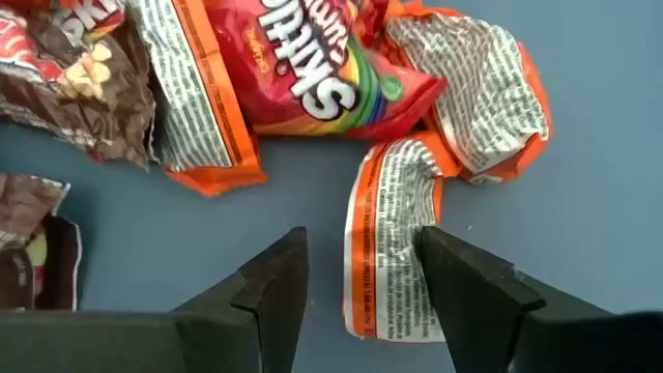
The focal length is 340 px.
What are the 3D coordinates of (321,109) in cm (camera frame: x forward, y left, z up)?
(10.1, 0.4, 2.4)

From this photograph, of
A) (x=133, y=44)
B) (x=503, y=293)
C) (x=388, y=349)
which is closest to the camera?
(x=503, y=293)

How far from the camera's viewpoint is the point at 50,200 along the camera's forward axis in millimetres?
96

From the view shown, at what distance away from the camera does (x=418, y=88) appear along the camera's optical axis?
0.341ft

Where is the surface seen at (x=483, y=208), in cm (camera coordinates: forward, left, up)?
(12.3, -5.5, -0.7)

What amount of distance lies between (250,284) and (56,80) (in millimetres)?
77

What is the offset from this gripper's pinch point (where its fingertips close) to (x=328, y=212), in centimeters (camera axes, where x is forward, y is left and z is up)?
(0.9, 1.2, 1.1)

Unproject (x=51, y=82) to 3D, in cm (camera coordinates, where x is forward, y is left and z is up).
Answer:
(8.8, 7.5, 2.9)

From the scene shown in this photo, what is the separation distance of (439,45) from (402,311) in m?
0.084

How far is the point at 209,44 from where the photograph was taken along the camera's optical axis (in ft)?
0.284

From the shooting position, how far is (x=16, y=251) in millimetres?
91

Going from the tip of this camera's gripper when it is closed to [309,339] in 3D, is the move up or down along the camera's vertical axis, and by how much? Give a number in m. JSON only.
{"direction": "down", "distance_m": 0.030}

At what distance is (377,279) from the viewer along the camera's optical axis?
97 millimetres

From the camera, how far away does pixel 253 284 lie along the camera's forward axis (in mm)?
68

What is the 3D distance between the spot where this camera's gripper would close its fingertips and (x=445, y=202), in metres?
0.036

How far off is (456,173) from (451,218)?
0.063 ft

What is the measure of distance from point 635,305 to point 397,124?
10.9cm

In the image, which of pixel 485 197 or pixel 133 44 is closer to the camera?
pixel 133 44

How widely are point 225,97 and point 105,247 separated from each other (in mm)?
67

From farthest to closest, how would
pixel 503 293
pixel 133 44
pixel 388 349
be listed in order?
pixel 388 349, pixel 133 44, pixel 503 293

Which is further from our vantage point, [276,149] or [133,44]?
[276,149]

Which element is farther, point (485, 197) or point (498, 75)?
point (485, 197)

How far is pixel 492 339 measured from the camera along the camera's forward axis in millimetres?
66

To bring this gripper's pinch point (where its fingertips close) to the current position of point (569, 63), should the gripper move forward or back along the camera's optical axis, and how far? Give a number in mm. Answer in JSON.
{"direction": "forward", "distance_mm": 29}

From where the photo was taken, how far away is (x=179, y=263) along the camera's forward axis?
111mm

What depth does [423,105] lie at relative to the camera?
10.6 cm
